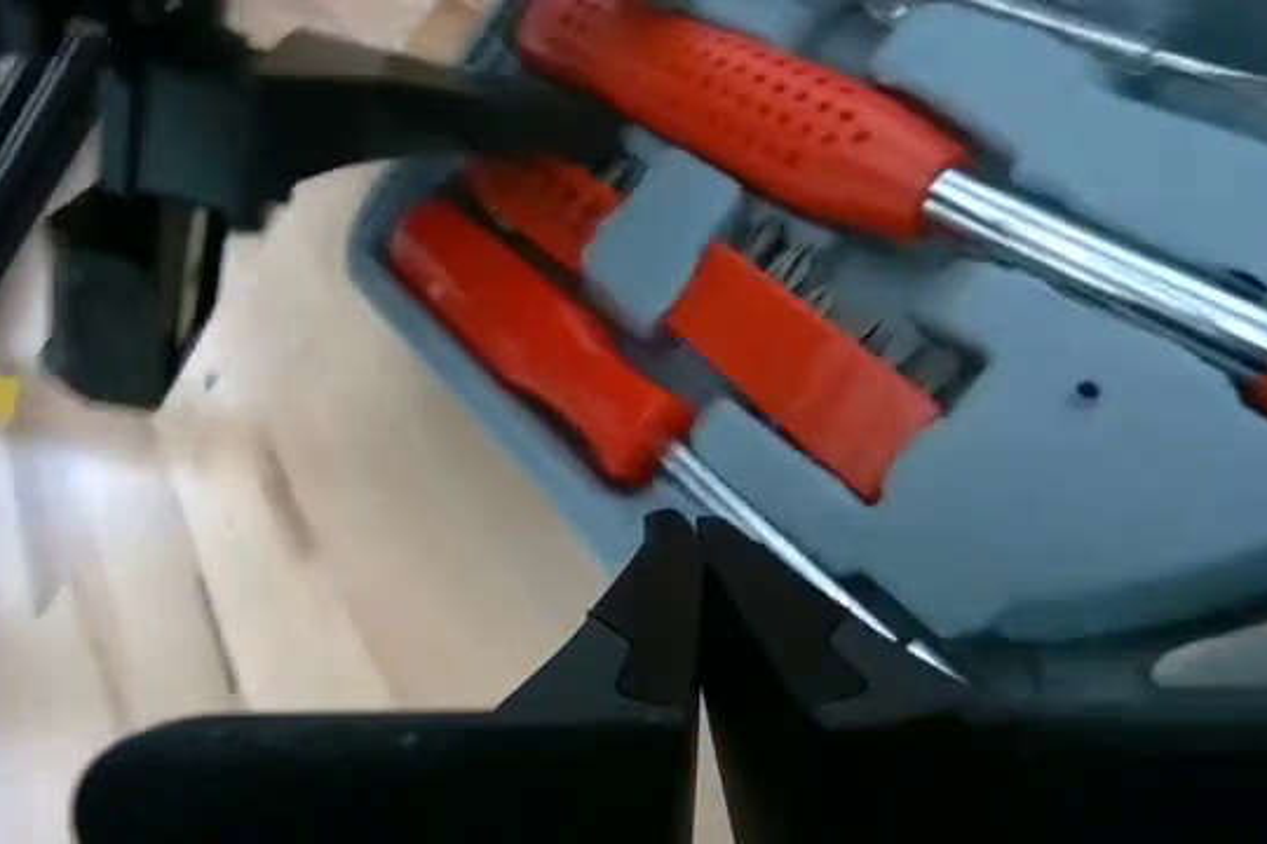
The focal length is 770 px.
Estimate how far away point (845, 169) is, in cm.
12.4
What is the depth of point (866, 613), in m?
0.113
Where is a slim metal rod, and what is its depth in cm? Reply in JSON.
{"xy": [1235, 331], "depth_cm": 9.5}
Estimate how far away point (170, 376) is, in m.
0.149
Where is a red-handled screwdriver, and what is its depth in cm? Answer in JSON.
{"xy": [526, 329], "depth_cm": 15.3}
